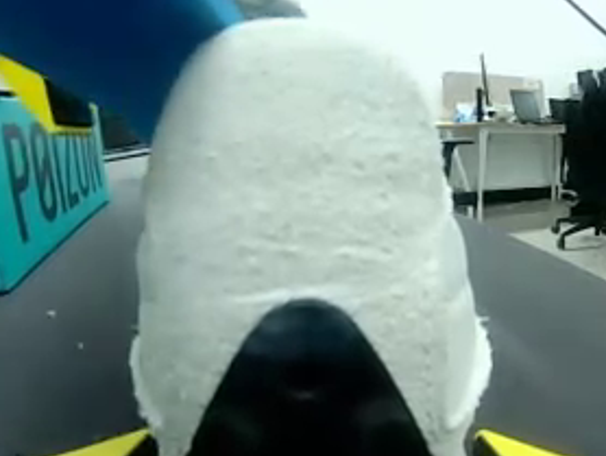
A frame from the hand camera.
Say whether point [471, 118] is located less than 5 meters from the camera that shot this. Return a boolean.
true
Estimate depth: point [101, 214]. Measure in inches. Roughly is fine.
22
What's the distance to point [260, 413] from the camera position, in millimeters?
65
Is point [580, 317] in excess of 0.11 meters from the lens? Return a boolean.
true
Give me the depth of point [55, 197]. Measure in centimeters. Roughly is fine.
44
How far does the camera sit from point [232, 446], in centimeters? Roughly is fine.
6
